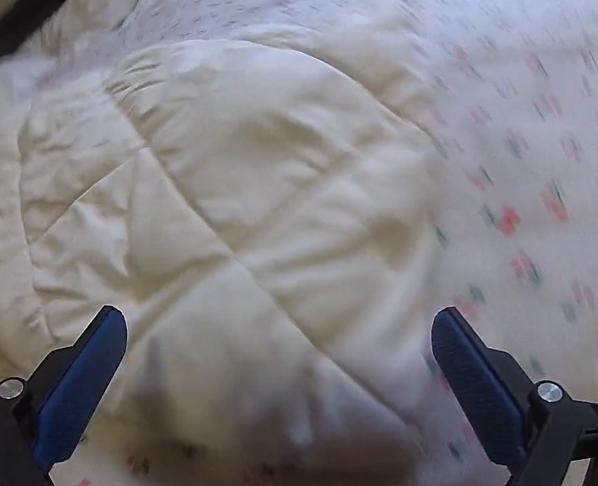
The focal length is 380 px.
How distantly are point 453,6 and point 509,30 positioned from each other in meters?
0.077

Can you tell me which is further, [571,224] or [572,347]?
[571,224]

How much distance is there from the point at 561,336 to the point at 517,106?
15.0cm

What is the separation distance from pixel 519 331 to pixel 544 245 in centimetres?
4.5

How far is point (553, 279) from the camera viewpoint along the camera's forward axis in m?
0.140

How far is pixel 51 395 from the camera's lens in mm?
66

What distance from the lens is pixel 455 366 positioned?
0.328 feet

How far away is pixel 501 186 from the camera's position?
7.05 inches

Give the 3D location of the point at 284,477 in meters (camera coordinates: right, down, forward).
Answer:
(-0.004, 0.097, 0.133)

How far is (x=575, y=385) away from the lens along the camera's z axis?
0.365 ft

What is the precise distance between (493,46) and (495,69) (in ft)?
0.111

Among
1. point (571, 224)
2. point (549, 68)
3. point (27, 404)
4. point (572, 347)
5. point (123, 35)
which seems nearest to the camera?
point (27, 404)

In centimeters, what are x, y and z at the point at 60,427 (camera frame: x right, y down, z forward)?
(-5.2, 4.3, 6.5)

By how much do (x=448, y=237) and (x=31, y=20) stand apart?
0.963 metres

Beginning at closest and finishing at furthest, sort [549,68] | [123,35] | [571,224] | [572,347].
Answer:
[572,347], [571,224], [549,68], [123,35]

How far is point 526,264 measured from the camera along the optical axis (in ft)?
0.494

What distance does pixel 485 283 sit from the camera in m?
0.156

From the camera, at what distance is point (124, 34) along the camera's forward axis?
0.581m

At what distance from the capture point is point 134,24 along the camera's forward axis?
592 millimetres

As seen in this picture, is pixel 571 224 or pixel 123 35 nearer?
pixel 571 224

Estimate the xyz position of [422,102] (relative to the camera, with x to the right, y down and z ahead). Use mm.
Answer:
(86, -94, 236)

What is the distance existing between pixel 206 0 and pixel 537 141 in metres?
0.590
